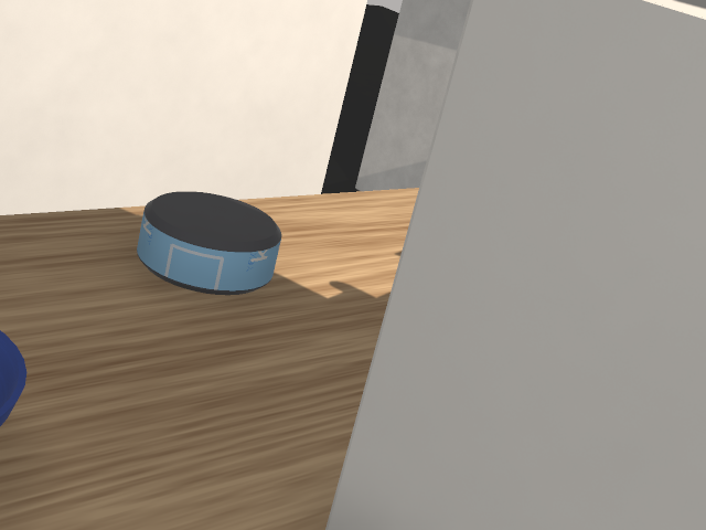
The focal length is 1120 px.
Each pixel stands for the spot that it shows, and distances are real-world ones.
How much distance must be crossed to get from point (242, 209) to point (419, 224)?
309 mm

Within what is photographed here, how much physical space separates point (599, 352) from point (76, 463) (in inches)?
8.99

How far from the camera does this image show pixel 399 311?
0.426 metres

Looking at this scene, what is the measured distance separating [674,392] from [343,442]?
0.209 m

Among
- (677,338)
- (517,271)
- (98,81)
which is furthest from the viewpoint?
(98,81)

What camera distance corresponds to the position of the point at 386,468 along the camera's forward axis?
0.444 m

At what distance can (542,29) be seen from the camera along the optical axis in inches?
14.73

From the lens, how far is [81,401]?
0.523m

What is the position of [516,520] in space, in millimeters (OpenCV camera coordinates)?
(61, 95, 416)

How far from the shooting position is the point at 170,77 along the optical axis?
0.953 metres

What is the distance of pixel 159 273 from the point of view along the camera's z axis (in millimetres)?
663

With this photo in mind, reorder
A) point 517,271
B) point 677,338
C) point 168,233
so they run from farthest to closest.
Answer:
point 168,233 → point 517,271 → point 677,338

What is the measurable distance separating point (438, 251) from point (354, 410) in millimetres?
186

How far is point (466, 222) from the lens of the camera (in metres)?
0.404

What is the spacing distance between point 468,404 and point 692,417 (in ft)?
0.272

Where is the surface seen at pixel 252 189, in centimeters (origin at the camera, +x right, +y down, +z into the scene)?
(-9.6, -7.2, 107.2)

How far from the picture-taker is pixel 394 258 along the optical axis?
2.598 feet

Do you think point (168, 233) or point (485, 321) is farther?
point (168, 233)

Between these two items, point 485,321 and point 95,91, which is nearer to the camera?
point 485,321

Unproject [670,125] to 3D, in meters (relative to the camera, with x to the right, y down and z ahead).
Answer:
(0.101, -0.044, 0.358)

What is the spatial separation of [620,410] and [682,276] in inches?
2.07

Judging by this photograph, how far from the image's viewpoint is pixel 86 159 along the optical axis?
0.931 m

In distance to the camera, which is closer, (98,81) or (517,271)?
(517,271)
